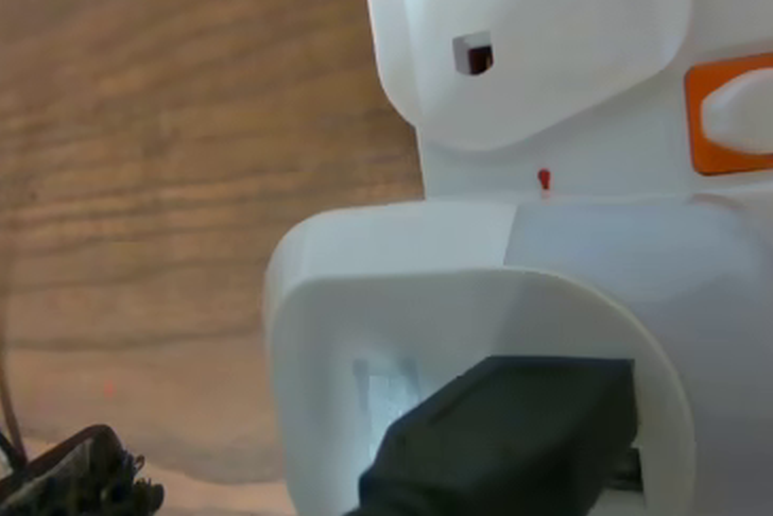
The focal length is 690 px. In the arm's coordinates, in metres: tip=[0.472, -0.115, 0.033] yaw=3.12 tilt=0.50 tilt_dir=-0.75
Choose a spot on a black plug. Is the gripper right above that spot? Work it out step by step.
Black plug: at (483, 483)
Going straight down, the gripper lands at: (538, 365)
Error right in the image ≈ 0.020 m, ignoring height (the point only appears left of the landing spot because of the viewpoint)
Error up in the image ≈ 0.020 m, ignoring height (the point only appears below the landing spot because of the viewpoint)
Image right, in the arm's axes = (cos(yaw), sin(yaw)) = (cos(3.12), sin(3.12)) = (-1.000, 0.022)
Image up, in the arm's axes = (-sin(yaw), cos(yaw)) = (-0.022, -1.000)
Move = error right · image right + error up · image up = 0.020 · (-1.000, 0.022) + 0.020 · (-0.022, -1.000) = (-0.020, -0.020) m
New position = tip + move = (0.472, -0.115) + (-0.020, -0.020) = (0.452, -0.135) m
Distance to move = √((-0.020)² + (-0.020)²) = 0.028 m
Lined up (within 0.02 m)? 0.028 ≥ 0.02, so no
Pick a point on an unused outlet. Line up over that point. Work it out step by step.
Unused outlet: at (472, 52)
Going straight down, the gripper lands at: (538, 365)
Error right in the image ≈ -0.004 m
Error up in the image ≈ 0.058 m
Image right, in the arm's axes = (cos(yaw), sin(yaw)) = (cos(3.12), sin(3.12)) = (-1.000, 0.022)
Image up, in the arm's axes = (-sin(yaw), cos(yaw)) = (-0.022, -1.000)
Move = error right · image right + error up · image up = -0.004 · (-1.000, 0.022) + 0.058 · (-0.022, -1.000) = (0.003, -0.058) m
New position = tip + move = (0.472, -0.115) + (0.003, -0.058) = (0.475, -0.173) m
Distance to move = √(0.003² + (-0.058)²) = 0.058 m
Already lined up (within 0.02 m)? 0.058 ≥ 0.02, so no
